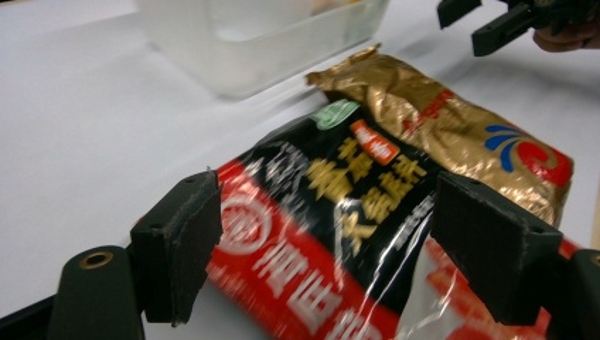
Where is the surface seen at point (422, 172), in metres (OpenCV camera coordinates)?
(0.073, 0.001, 0.183)

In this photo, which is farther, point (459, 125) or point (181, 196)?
point (459, 125)

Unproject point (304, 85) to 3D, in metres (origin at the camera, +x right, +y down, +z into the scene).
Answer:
(0.004, -0.073, 0.265)

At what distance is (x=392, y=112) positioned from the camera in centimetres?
21.1

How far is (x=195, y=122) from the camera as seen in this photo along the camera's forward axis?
0.715 feet

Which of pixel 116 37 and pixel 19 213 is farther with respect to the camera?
pixel 116 37

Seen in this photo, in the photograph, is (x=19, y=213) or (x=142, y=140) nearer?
(x=19, y=213)

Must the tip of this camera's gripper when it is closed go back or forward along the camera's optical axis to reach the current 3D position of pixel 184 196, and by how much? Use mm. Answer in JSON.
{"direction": "back", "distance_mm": 36}

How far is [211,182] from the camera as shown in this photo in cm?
8.8

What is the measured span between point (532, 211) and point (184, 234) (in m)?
0.19

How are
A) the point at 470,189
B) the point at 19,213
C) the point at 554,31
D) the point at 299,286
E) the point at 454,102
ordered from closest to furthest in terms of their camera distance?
the point at 470,189 < the point at 299,286 < the point at 19,213 < the point at 454,102 < the point at 554,31

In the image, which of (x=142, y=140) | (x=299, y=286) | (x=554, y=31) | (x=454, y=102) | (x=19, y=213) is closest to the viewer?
(x=299, y=286)

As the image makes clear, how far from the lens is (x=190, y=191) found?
0.08 metres

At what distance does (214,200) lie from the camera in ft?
0.28

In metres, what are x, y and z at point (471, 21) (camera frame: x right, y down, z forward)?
(0.232, -0.200, 0.412)

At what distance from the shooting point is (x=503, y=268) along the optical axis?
0.213ft

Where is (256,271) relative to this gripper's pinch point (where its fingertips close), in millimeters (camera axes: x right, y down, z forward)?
(-28, 35, 14)

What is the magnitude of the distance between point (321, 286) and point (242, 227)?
43 mm

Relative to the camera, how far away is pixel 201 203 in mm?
78

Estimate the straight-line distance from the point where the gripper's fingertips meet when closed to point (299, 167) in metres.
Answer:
0.05

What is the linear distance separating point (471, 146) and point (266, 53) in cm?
15.4

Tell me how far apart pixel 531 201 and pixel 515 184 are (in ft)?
0.04

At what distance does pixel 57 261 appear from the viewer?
0.14 metres

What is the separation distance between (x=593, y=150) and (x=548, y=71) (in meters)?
0.13

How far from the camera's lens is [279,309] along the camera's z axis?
12.0 cm

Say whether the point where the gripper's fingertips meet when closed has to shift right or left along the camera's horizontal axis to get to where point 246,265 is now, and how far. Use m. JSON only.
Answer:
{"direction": "left", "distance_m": 0.032}

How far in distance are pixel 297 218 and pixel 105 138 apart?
5.64 inches
